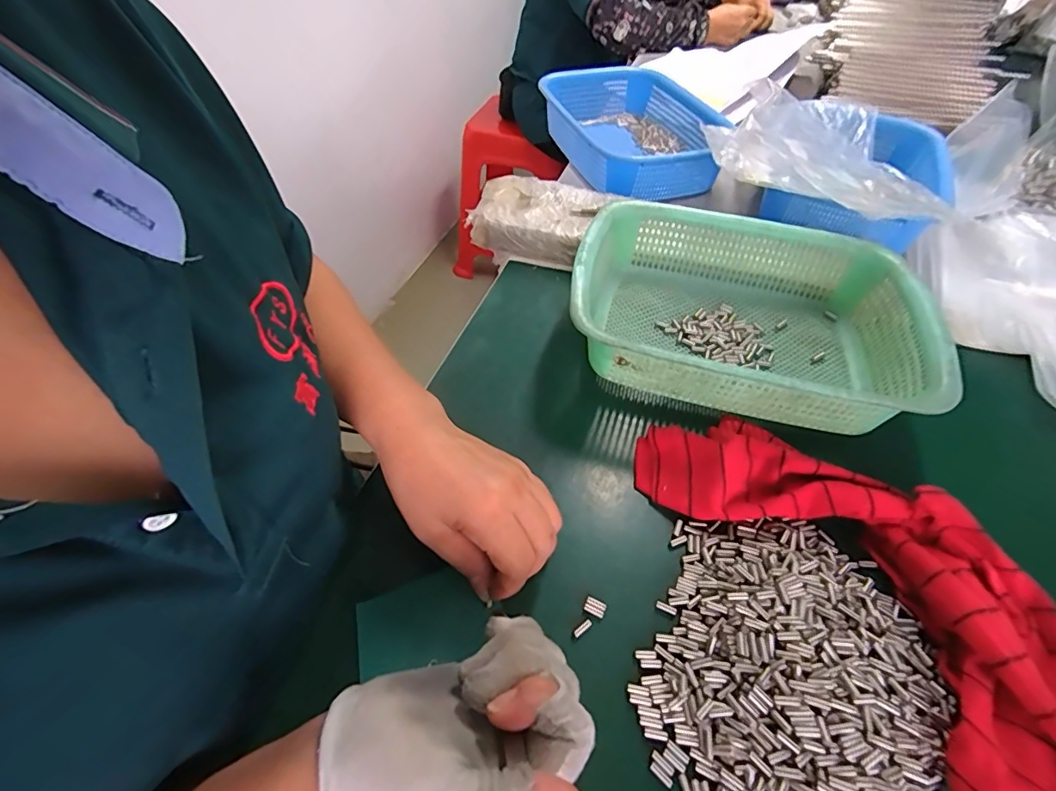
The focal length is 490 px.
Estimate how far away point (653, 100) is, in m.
0.67
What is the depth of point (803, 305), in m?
0.41
